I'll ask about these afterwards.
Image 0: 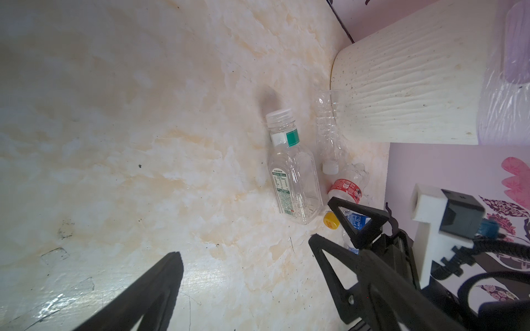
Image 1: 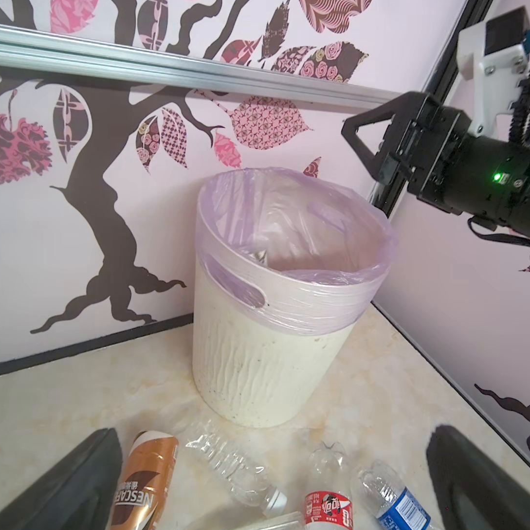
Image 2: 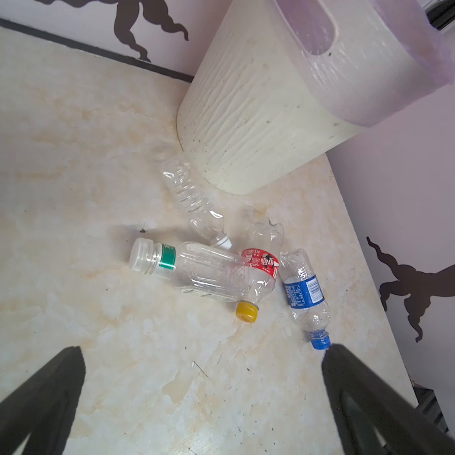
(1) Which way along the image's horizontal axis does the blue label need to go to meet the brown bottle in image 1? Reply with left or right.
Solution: left
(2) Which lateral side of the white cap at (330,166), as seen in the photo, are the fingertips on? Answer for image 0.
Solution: left
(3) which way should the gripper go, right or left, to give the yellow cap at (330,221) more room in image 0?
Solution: left
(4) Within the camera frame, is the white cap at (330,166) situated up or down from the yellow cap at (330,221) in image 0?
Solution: up
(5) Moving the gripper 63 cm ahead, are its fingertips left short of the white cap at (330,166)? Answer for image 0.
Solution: No
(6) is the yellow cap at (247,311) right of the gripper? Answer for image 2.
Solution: Yes
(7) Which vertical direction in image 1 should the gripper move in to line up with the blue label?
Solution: down
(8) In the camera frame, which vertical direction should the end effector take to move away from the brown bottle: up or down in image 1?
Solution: up
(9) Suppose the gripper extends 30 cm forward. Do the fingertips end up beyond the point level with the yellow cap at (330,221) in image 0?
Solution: Yes
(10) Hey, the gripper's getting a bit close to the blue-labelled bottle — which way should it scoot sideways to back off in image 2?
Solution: left
